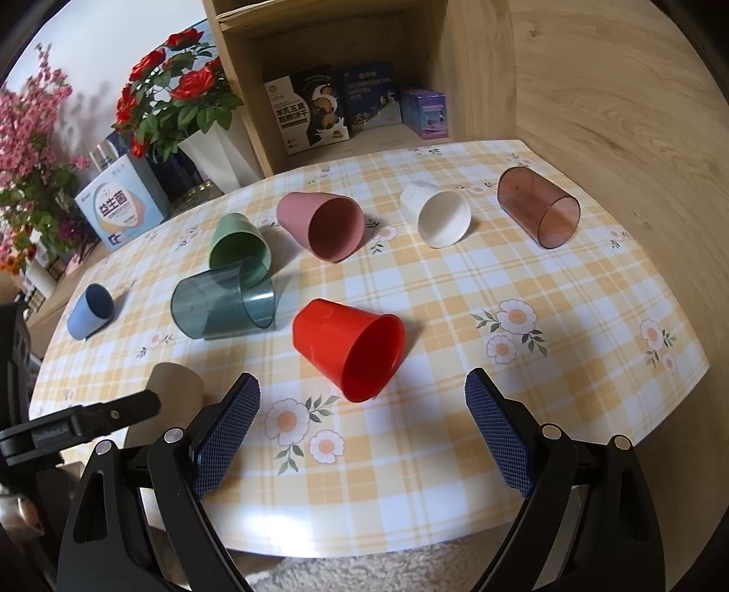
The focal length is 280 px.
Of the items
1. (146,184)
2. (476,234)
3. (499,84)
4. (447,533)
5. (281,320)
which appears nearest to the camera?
(447,533)

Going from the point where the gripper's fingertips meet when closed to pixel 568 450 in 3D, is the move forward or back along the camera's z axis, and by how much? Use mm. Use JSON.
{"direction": "back", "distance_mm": 73}

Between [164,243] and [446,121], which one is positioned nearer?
[164,243]

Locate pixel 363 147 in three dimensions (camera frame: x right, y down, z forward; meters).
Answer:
(0.008, -0.369, 0.600)

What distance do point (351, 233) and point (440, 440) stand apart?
0.768ft

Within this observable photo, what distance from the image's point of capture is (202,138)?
0.418 meters

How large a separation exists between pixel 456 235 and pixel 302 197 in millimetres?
176

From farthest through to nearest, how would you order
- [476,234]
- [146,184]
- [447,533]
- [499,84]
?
1. [146,184]
2. [499,84]
3. [476,234]
4. [447,533]

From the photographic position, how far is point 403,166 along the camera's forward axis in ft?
1.458

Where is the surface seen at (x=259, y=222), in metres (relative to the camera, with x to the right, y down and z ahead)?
(-0.157, -0.126, 0.410)

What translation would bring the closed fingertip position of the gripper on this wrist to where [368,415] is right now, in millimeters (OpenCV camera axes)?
(5, 46, 67)

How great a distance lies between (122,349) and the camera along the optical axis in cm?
29.4

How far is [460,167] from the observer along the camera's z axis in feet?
1.370

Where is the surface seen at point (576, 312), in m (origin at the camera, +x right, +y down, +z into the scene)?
(0.206, 0.009, 0.210)

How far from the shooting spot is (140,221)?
596 mm

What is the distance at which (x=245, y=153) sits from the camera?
0.495m

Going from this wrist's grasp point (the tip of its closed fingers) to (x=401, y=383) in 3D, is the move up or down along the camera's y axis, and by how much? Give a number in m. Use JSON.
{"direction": "down", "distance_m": 0.025}

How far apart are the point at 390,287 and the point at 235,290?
0.143 m

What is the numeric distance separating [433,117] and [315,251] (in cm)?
49.1

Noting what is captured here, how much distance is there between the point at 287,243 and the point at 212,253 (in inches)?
4.30

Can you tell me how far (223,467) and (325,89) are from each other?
2.459 feet

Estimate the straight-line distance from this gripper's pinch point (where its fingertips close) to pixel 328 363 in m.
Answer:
0.053

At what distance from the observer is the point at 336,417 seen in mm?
200

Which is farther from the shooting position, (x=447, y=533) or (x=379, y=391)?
(x=379, y=391)

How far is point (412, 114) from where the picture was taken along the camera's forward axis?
0.588m

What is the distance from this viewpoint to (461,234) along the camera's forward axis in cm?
29.2

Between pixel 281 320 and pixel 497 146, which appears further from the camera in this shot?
pixel 497 146
